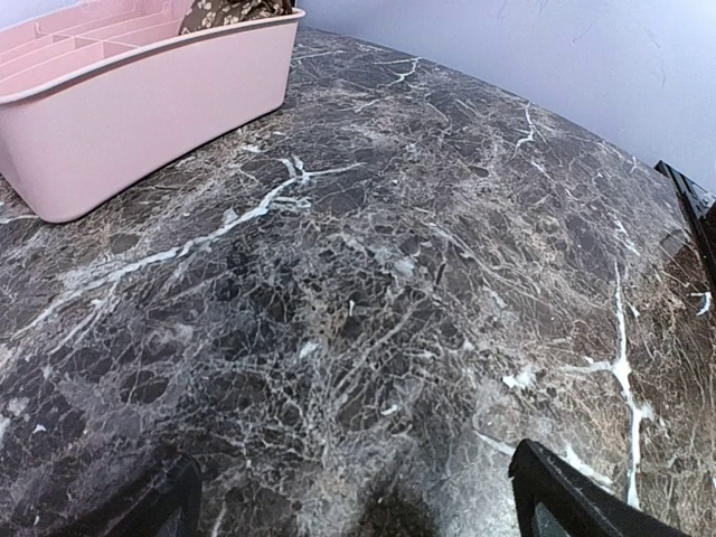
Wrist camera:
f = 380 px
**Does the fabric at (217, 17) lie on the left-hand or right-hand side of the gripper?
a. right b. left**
b.

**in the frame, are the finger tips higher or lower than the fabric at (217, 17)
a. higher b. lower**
b.

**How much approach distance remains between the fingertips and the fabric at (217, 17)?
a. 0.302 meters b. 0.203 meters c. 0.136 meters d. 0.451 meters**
b.

